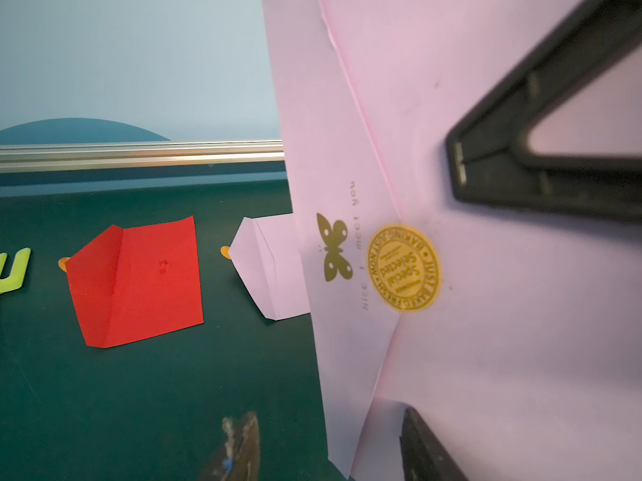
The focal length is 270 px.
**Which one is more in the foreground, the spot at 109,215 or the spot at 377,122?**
spot at 377,122

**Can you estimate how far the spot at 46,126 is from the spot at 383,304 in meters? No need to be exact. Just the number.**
0.63

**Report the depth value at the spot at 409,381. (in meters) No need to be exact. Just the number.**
0.08

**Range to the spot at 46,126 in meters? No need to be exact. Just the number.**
0.46

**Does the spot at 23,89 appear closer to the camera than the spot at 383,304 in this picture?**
nope

